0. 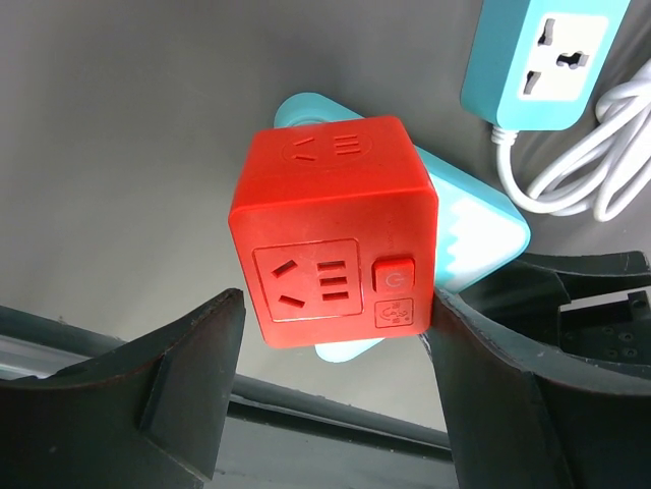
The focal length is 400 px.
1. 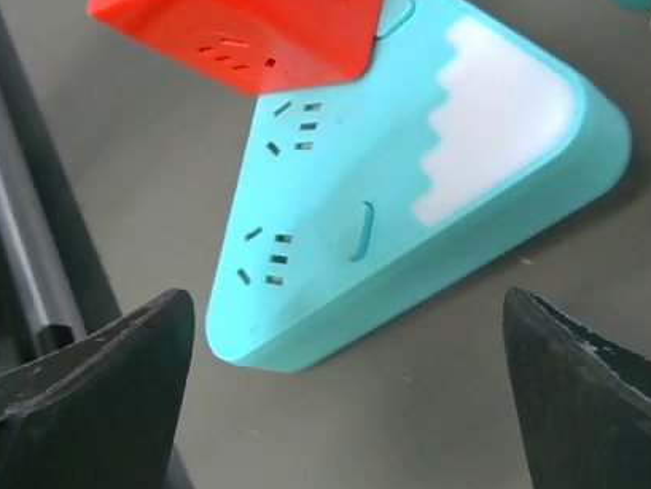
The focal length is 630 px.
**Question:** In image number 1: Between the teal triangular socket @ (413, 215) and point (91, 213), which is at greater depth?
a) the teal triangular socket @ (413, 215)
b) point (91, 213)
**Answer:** b) point (91, 213)

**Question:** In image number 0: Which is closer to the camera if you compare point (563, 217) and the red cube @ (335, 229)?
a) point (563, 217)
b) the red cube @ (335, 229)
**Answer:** b) the red cube @ (335, 229)

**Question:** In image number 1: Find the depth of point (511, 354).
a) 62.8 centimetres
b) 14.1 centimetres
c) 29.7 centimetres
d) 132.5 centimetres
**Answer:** b) 14.1 centimetres

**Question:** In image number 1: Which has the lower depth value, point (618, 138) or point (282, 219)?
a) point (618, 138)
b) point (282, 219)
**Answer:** a) point (618, 138)

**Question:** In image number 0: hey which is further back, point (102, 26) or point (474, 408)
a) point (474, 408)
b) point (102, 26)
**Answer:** b) point (102, 26)

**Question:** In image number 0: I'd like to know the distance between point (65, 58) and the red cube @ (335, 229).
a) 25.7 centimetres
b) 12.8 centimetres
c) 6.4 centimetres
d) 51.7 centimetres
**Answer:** b) 12.8 centimetres

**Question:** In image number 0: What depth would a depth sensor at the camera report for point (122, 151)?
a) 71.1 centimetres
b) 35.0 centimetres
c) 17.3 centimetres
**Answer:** c) 17.3 centimetres

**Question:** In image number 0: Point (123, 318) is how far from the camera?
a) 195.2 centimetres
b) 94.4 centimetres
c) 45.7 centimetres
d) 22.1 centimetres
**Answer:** d) 22.1 centimetres

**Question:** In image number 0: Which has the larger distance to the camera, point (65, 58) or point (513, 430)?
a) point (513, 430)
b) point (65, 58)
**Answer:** b) point (65, 58)

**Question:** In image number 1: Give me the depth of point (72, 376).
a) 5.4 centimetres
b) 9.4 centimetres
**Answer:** b) 9.4 centimetres

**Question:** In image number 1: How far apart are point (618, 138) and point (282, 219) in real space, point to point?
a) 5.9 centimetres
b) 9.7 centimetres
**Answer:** b) 9.7 centimetres

